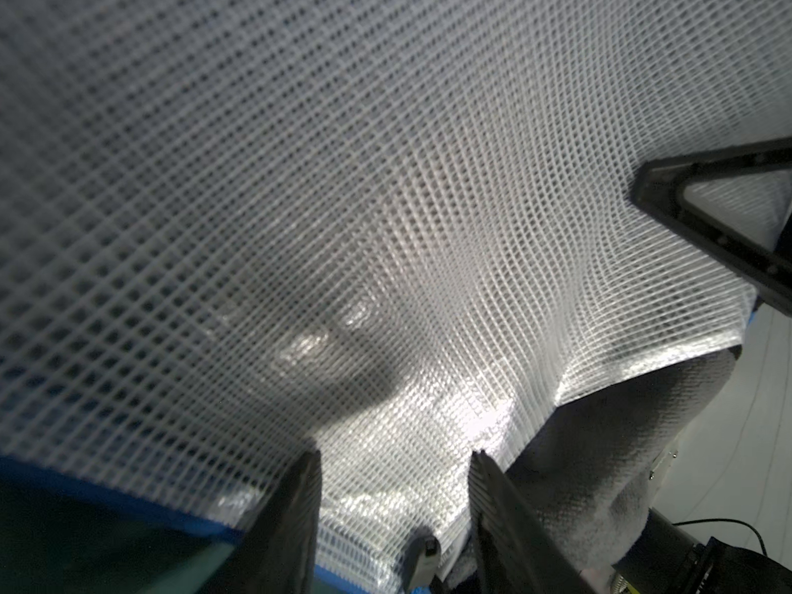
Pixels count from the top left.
**Is the grey cloth seen at (578,473) leftward or rightward of the gripper?**
right

**What distance along the pointing axis separates the jaws from the grey cloth seen at (578,473), in millimeters?**
34

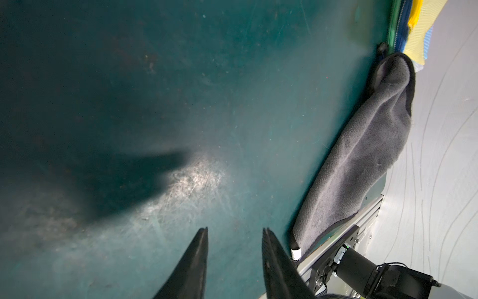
**Is the grey cloth seen at (369,145) leftward or rightward of the gripper?**
right

**What distance along the pointing axis separates the jaws from the grey cloth seen at (369,145), in millimeters?**
171

